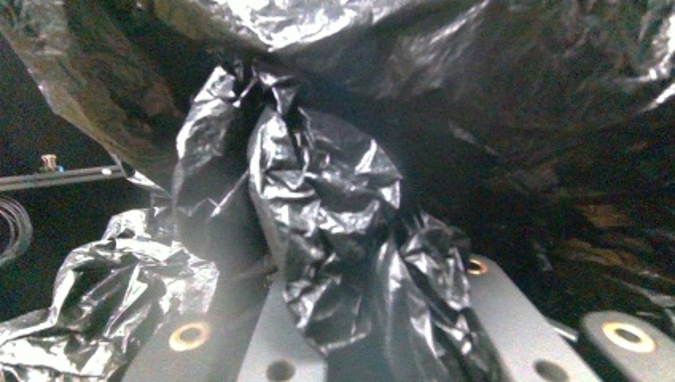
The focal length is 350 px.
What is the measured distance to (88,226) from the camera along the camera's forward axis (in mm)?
1117

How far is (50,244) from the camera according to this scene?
42.60 inches
